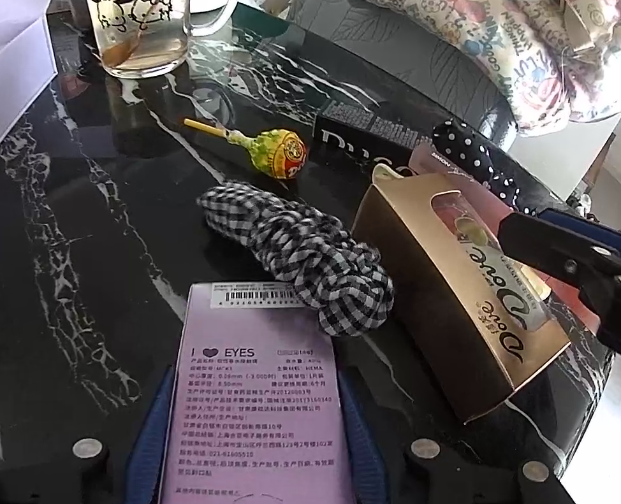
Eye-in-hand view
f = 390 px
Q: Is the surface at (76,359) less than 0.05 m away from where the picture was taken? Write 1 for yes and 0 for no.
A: 0
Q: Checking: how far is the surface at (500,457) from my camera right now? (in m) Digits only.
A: 0.136
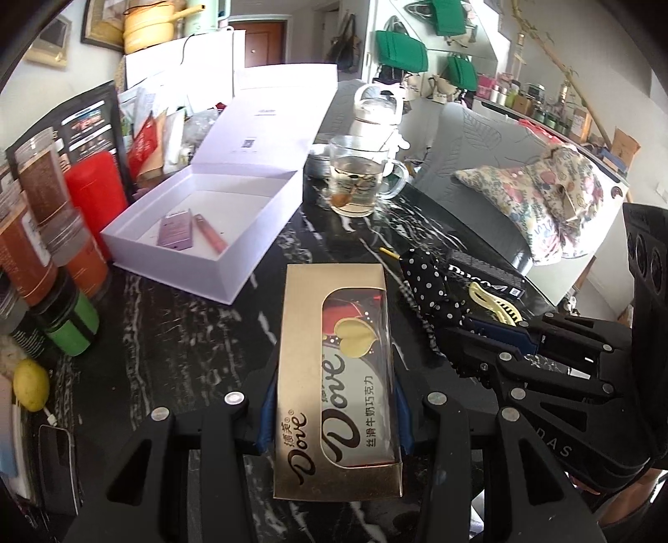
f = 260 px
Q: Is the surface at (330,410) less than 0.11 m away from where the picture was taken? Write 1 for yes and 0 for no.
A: 1
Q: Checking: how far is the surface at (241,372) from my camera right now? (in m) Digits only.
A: 0.201
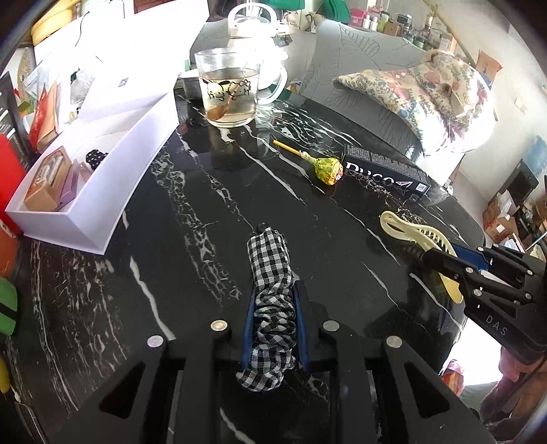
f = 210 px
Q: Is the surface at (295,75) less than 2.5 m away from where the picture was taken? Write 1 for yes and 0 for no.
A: 1
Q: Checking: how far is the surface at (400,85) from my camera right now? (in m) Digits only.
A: 0.286
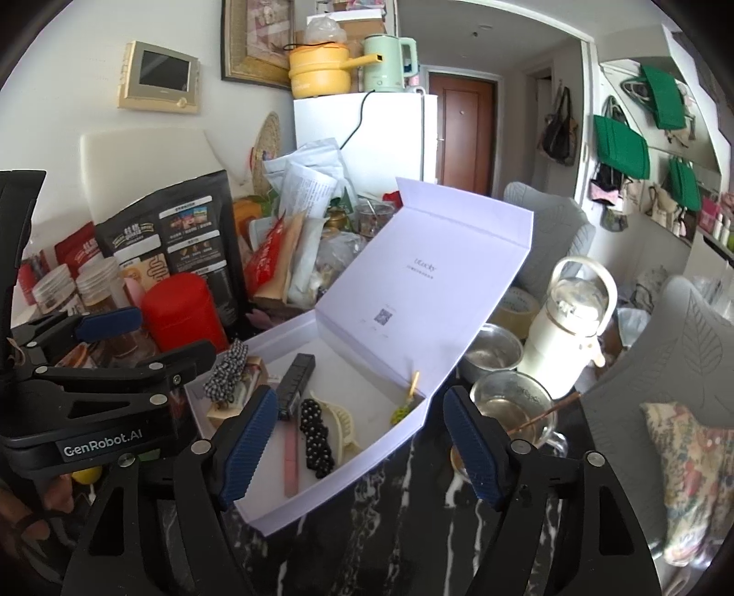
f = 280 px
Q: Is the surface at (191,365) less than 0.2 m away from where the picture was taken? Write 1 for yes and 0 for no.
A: 1
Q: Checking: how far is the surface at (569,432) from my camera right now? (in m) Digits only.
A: 0.280
